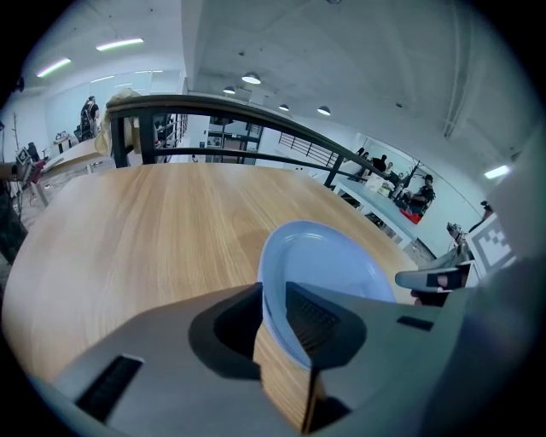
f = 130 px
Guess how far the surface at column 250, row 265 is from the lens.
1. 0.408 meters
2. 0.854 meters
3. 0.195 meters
3. 0.195 meters
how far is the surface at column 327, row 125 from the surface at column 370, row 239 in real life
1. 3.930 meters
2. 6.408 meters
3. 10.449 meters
2. 6.408 meters
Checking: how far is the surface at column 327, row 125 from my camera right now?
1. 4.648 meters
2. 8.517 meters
1. 4.648 meters
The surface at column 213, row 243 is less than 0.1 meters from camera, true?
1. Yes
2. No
2. No
